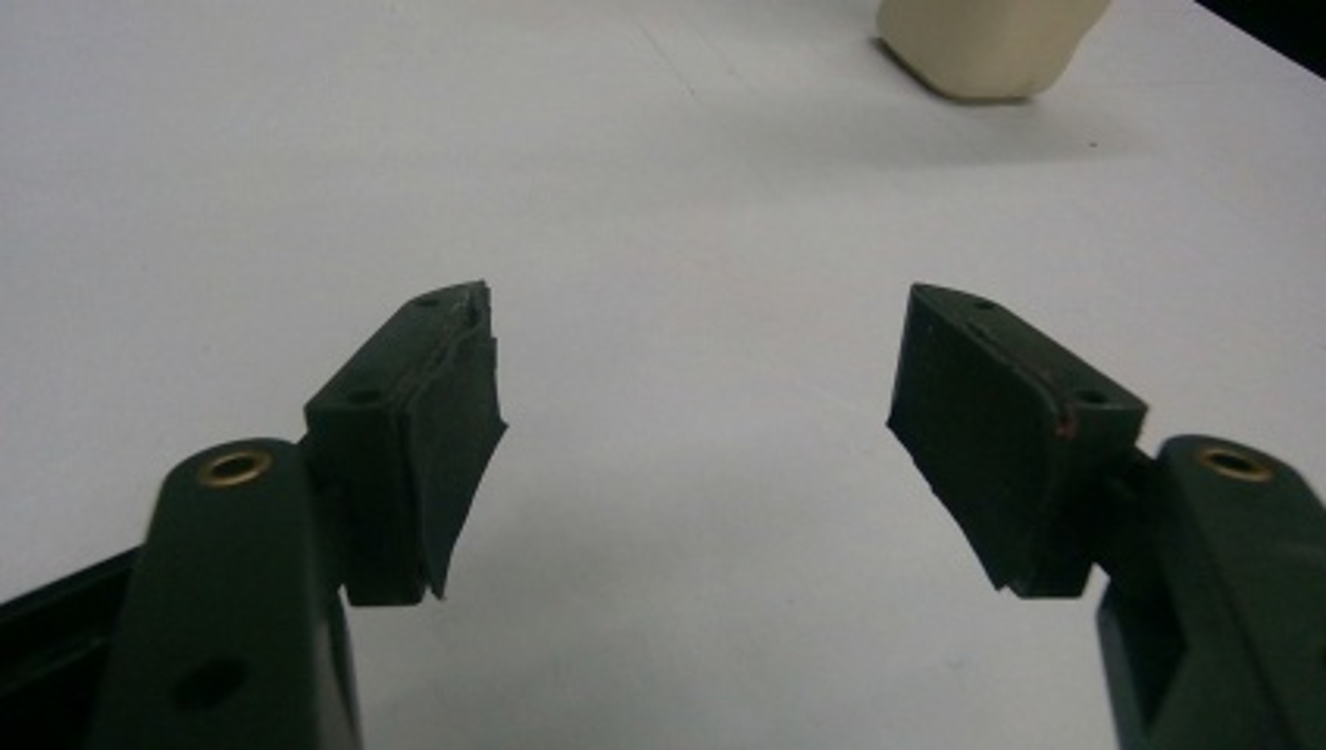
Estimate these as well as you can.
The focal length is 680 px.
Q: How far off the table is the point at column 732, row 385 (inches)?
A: Its height is 0.0 inches.
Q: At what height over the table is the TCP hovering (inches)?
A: The tips are 2.3 inches up.
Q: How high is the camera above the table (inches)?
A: The camera is at 5.4 inches.
